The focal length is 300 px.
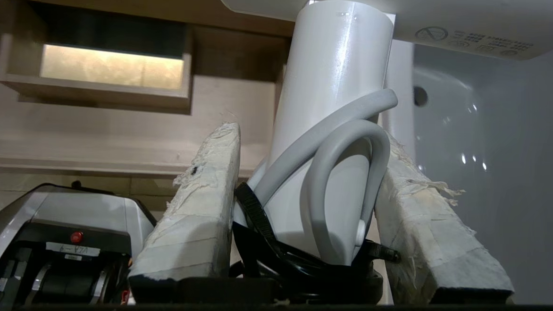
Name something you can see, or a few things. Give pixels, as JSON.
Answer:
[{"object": "hair dryer", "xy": [337, 74]}, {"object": "cord", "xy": [346, 141]}]

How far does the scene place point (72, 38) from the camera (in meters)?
0.741

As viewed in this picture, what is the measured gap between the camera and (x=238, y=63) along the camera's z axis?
2.684 feet

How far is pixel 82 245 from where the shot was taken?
0.701 metres

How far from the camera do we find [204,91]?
79.4 centimetres

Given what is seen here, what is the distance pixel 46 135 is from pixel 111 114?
0.483 feet

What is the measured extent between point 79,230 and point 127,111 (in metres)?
0.302

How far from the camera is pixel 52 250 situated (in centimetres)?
70.1

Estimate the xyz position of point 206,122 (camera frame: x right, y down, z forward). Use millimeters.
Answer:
(-179, -85, 785)

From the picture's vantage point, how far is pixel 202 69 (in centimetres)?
80.0

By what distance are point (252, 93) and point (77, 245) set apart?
21.79 inches

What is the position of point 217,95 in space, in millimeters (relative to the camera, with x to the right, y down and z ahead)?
(-155, -158, 799)

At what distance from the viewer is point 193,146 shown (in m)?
0.763

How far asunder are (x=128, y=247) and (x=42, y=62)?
48.6 cm

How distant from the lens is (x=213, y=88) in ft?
2.622
